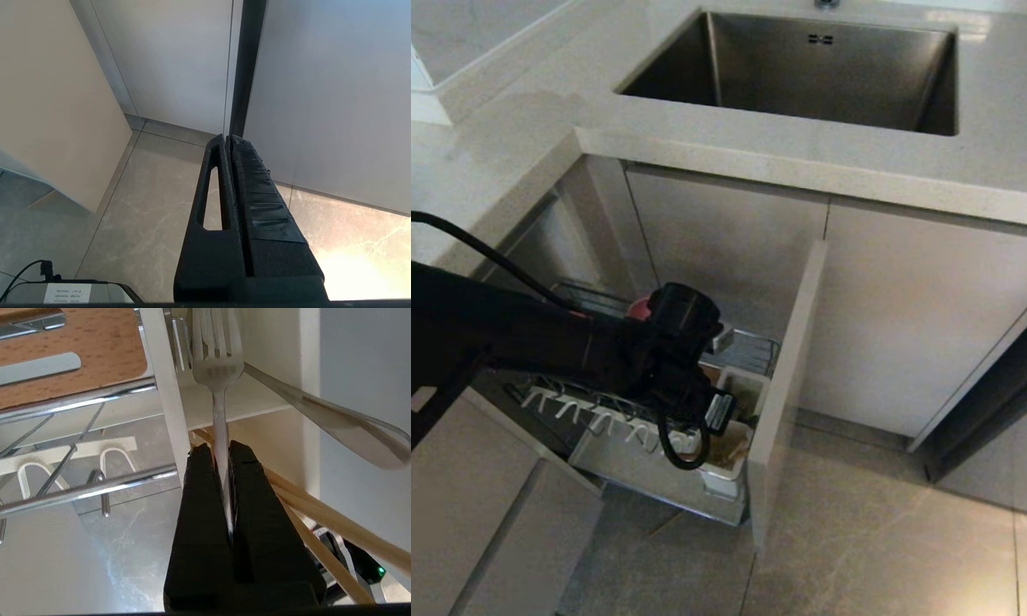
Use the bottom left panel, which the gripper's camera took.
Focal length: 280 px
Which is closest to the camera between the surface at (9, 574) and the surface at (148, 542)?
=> the surface at (9, 574)
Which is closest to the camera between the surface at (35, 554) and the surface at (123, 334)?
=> the surface at (123, 334)
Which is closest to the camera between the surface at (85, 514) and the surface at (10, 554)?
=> the surface at (10, 554)
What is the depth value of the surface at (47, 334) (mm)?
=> 130 mm
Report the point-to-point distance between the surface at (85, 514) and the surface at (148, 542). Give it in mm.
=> 217 mm
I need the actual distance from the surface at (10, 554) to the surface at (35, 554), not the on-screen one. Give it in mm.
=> 66 mm
